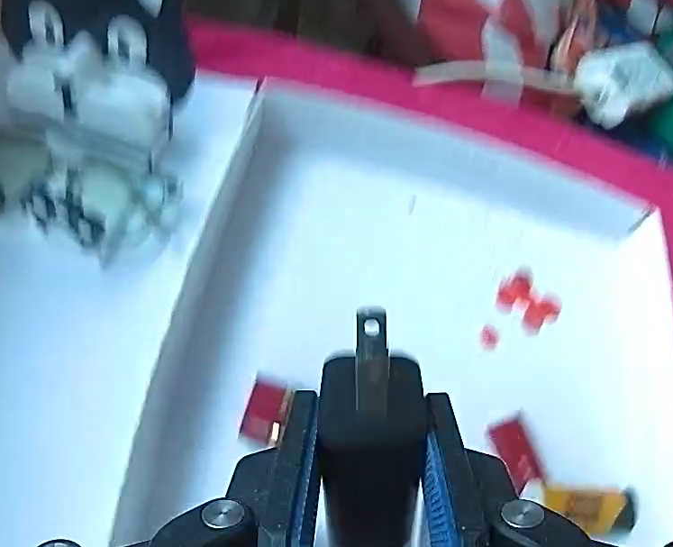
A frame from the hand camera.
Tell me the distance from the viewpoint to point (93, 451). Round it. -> About 22 cm.
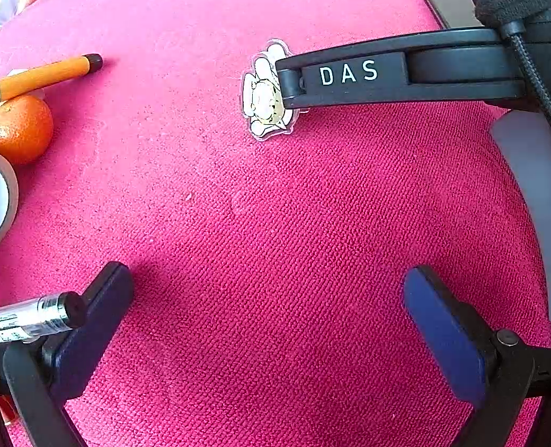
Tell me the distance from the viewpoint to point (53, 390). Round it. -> About 5 cm.
